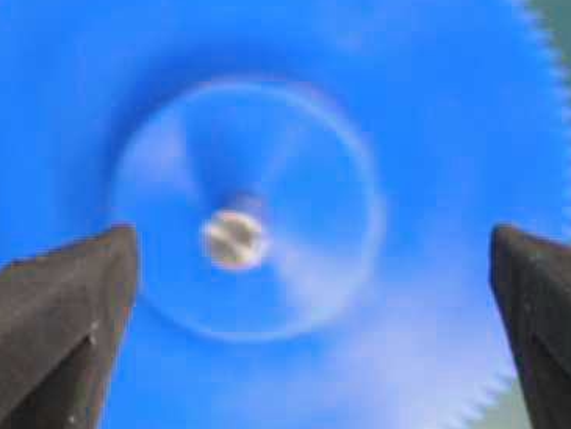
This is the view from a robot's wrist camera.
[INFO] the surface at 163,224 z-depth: 23 cm
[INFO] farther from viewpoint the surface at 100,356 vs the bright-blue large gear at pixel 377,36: the bright-blue large gear at pixel 377,36
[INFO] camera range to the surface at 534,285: 13 cm
